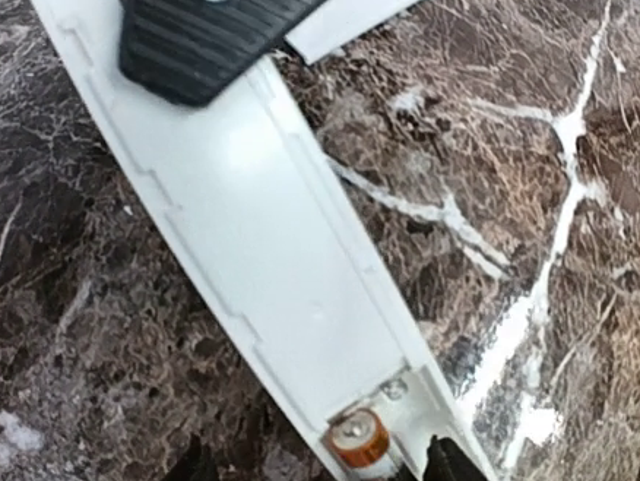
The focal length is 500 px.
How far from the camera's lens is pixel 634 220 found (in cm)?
16.7

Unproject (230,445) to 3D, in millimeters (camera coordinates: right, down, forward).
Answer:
(-24, 55, 126)

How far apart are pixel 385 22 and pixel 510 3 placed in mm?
65

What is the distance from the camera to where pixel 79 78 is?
0.067 metres

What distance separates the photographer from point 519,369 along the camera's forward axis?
144mm

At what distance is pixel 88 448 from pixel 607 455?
0.521ft

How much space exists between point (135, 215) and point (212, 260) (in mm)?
76

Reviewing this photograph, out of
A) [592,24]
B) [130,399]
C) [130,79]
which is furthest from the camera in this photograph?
[592,24]

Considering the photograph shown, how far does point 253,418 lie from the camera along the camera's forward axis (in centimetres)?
12.9

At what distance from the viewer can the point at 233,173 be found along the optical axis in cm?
7.6

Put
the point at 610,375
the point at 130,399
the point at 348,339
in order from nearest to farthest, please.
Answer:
the point at 348,339 < the point at 130,399 < the point at 610,375

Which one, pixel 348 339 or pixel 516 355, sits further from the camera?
pixel 516 355

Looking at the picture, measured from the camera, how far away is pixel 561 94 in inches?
7.09

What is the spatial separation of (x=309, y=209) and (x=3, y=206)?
11.2 centimetres

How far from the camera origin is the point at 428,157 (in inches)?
6.36

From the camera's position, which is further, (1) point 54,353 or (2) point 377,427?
(1) point 54,353

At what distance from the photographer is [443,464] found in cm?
8.4

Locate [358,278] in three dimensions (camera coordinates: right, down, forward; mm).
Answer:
(7, 6, 85)

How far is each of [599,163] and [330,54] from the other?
111 millimetres

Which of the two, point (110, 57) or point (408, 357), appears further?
point (408, 357)

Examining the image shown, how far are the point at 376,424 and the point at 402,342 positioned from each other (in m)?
0.016

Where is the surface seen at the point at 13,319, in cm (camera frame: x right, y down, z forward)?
(-8.9, 2.5, 12.7)

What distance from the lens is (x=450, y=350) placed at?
0.468 ft
